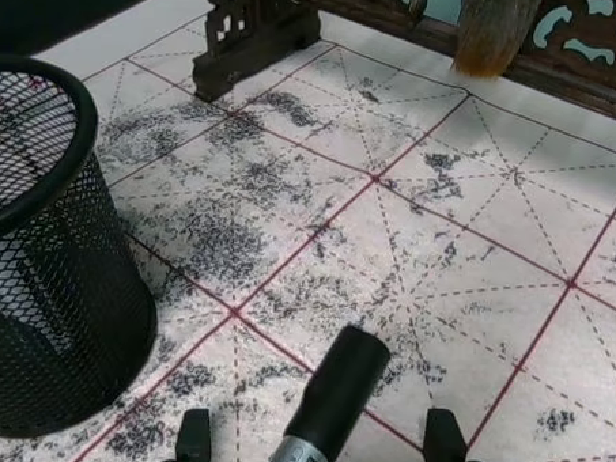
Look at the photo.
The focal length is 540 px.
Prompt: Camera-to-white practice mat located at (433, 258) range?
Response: Approx. 9.4 in.

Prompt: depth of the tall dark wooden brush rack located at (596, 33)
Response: Approx. 8.6 in.

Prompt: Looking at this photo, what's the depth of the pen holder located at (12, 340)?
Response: Approx. 5.9 in.

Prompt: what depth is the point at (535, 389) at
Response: Approx. 7.7 in.

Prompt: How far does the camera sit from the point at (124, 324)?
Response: Approx. 7.4 in.

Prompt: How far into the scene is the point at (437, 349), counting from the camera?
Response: Approx. 8.2 in.

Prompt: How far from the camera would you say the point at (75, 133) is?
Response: Approx. 5.6 in.

